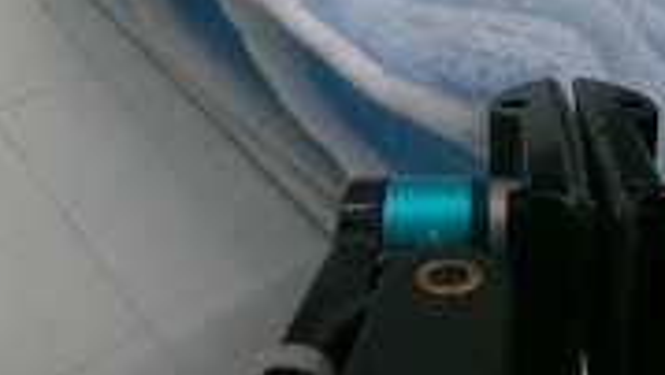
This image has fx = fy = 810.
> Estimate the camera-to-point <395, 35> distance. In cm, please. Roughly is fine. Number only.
14
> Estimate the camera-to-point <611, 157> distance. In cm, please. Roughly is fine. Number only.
8
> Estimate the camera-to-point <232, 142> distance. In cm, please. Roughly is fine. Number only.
15
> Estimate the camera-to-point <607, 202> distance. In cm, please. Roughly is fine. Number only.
8
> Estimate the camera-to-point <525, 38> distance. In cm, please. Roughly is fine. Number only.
14
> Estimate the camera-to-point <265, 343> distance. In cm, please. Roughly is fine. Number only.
13
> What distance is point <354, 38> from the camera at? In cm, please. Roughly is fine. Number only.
13
